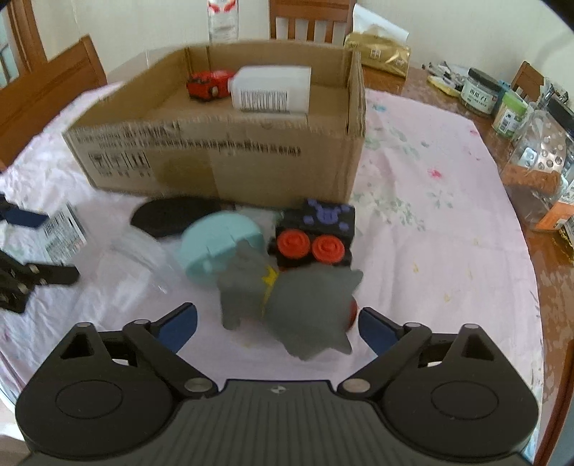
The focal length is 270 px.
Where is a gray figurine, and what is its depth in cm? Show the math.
Location: (304, 304)
Endpoints: (218, 286), (350, 320)
Apparent size = sqrt((350 - 218)^2 + (320 - 286)^2) = 136 px
Physical size: about 6.5 cm
Distance = focal length * physical size / apparent size = 270 * 6.5 / 136 = 12.9 cm
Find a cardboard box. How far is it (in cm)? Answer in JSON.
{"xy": [148, 139], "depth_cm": 16.3}
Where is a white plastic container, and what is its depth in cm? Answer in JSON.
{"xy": [272, 88], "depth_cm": 23.8}
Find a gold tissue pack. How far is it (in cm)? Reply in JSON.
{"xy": [383, 54], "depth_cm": 37.8}
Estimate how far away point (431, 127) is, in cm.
29.2
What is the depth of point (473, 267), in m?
0.178
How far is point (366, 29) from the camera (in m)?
0.371
